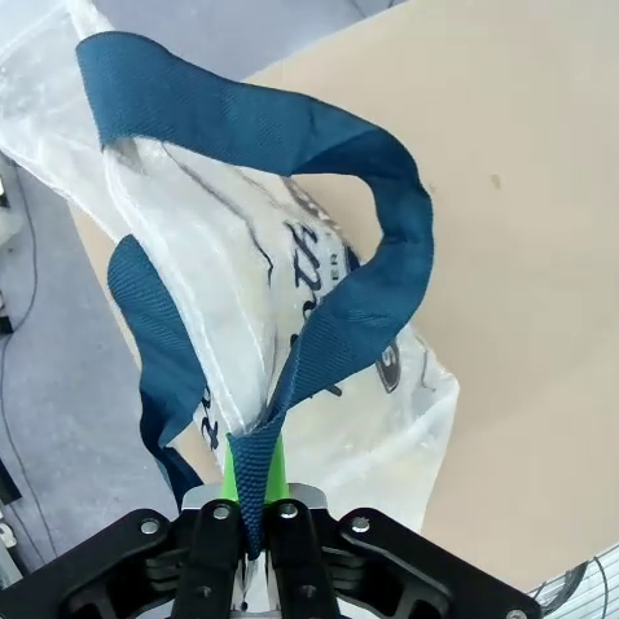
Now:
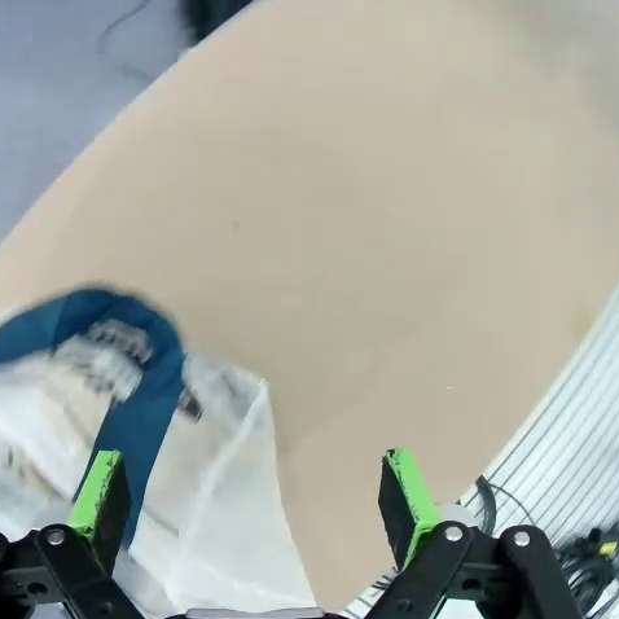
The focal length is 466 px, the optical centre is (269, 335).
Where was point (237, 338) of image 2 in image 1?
[451, 305]
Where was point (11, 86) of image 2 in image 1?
out of view
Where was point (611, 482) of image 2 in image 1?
out of view
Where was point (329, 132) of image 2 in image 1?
[613, 119]
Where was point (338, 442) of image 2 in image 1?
[506, 462]
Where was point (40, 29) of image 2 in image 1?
out of view
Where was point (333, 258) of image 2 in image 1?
[581, 257]
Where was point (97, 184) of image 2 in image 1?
[343, 67]
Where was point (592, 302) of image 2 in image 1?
out of view
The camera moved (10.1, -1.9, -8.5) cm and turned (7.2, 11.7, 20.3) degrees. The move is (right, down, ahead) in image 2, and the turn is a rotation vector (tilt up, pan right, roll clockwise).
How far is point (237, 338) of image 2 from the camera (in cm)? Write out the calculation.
Match in image 1: (451, 305)
Lens distortion: too large to triangulate
Depth ≈ 49.4 cm
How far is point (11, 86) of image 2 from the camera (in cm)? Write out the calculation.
Match in image 1: out of view, so can't triangulate
Depth ≈ 104.4 cm
